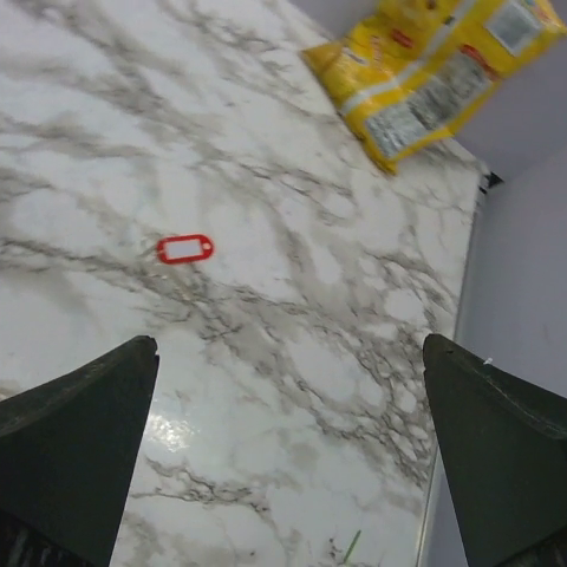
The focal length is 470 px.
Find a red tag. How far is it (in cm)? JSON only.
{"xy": [184, 247], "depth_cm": 37.8}
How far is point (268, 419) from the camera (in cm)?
37.5
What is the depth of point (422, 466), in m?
0.441
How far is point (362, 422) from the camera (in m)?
0.420
